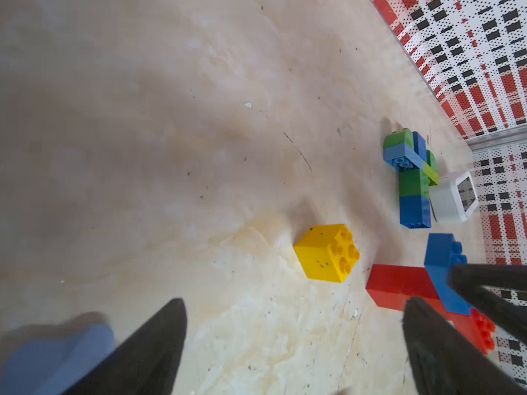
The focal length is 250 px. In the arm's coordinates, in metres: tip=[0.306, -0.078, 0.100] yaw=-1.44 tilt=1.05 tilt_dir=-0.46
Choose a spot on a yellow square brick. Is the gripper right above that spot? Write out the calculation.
Yellow square brick: at (326, 252)
Where the gripper would land: (195, 292)
Gap right in the picture ≈ 0.085 m
Gap up in the picture ≈ 0.023 m
Picture right, in the arm's axes = (cos(yaw), sin(yaw)) = (cos(-1.44), sin(-1.44)) = (0.130, -0.991)
Picture up, in the arm's axes = (-sin(yaw), cos(yaw)) = (0.991, 0.130)
Move = gap right × picture right + gap up × picture up = 0.085 × (0.130, -0.991) + 0.023 × (0.991, 0.130) = (0.034, -0.081) m
New position = tip + move = (0.306, -0.078) + (0.034, -0.081) = (0.340, -0.159) m
Length of the move = √(0.034² + (-0.081)²) = 0.088 m
Lined up (within 0.02 m)? 0.088 ≥ 0.02, so no
